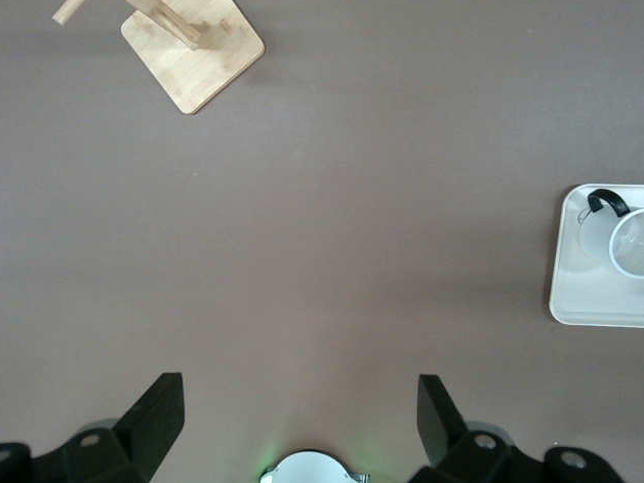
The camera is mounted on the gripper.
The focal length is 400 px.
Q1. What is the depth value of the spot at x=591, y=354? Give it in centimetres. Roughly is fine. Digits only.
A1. 64

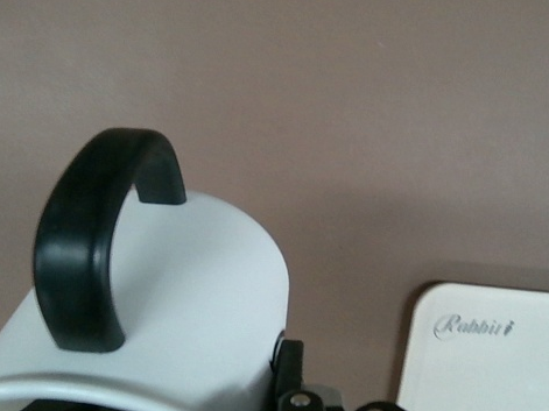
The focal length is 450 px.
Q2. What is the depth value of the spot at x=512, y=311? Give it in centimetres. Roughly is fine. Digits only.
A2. 45

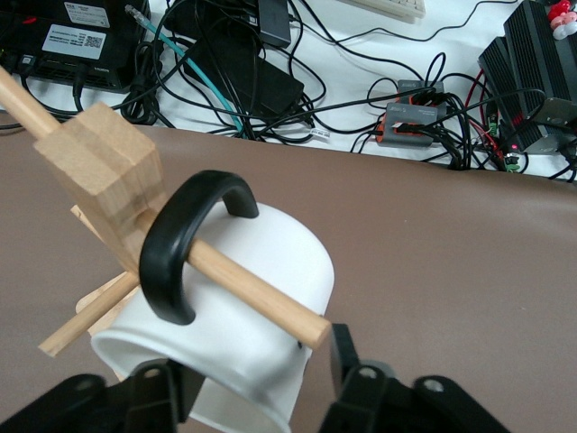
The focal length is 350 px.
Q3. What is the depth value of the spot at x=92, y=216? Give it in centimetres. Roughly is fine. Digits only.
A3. 12

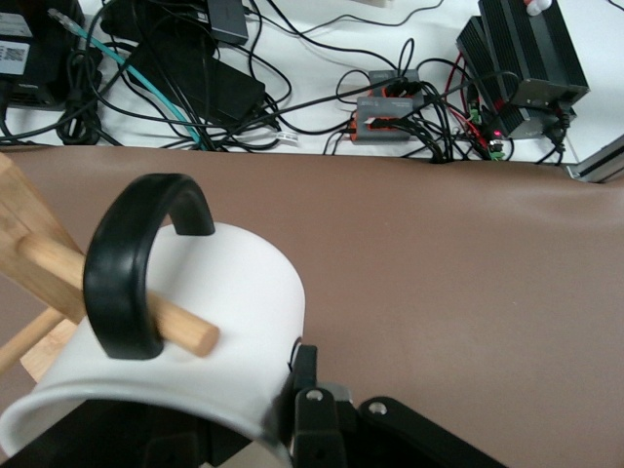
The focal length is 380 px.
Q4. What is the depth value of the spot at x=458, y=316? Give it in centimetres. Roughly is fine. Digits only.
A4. 50

